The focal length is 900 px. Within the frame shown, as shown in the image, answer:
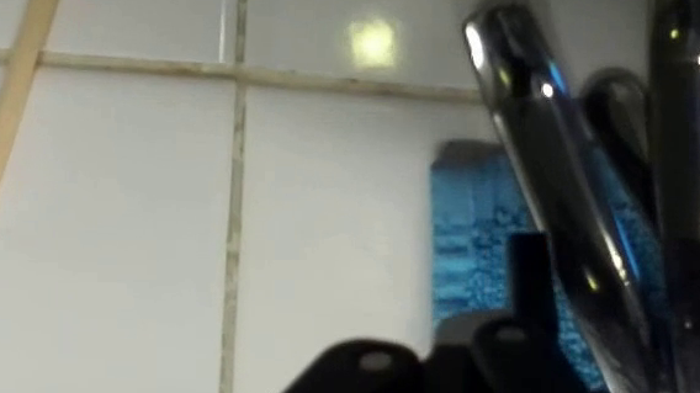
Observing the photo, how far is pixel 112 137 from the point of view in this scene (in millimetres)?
195

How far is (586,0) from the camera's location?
0.17m

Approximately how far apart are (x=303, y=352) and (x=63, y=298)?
5.1cm

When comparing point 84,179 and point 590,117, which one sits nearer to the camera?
point 590,117

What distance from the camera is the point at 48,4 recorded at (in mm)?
193

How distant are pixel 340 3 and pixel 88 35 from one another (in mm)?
52

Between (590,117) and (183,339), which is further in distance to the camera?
(183,339)

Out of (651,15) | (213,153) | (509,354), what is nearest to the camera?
(509,354)

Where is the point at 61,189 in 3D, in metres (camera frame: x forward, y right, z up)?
(0.198, -0.058, 0.002)

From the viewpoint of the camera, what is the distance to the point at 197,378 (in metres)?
0.20

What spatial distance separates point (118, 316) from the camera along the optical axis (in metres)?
0.20

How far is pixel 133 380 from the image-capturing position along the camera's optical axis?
0.659 ft

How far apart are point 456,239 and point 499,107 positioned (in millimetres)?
29

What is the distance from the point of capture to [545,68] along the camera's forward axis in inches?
6.75

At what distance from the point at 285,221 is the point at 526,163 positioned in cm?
5.2

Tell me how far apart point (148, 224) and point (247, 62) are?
40 millimetres

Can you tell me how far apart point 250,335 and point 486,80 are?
0.238 feet

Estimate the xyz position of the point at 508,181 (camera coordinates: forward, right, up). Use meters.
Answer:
(0.180, 0.032, 0.003)

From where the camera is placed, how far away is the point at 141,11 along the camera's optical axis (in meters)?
0.19

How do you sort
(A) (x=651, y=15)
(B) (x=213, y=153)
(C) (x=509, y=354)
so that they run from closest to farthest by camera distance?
(C) (x=509, y=354) → (A) (x=651, y=15) → (B) (x=213, y=153)

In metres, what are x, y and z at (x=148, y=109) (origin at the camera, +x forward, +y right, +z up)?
(0.193, -0.040, 0.018)

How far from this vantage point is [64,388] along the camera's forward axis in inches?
8.03

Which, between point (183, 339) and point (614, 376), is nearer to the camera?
point (614, 376)
